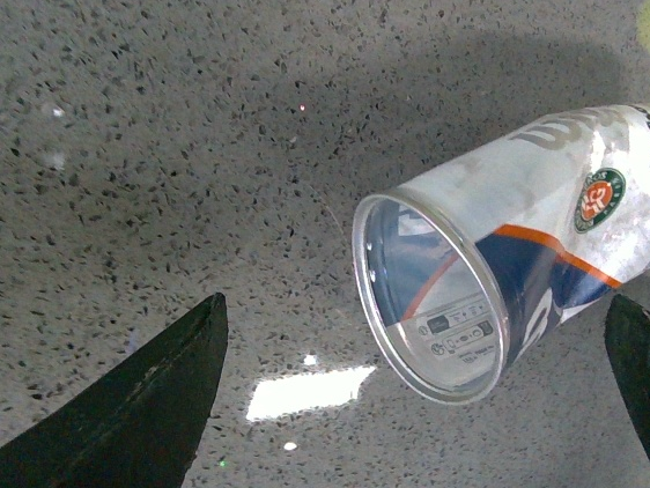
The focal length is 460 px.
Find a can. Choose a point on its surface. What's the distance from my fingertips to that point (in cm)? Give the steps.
Where the fingertips would meet: at (410, 314), depth: about 10.2 cm
Can: at (494, 245), depth: about 12.8 cm
Forward = object depth - fingertip depth = 12.8 - 10.2 = 2.6 cm
Right of the fingertips: about 2.6 cm
Down from the fingertips: about -1.3 cm
Straight-line distance = sqrt(forward^2 + right^2 + down^2) = sqrt(2.6^2 + 2.6^2 + (-1.3)^2) = 3.9 cm
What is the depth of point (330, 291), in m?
0.182
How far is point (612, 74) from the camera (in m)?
0.278
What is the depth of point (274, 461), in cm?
17.7
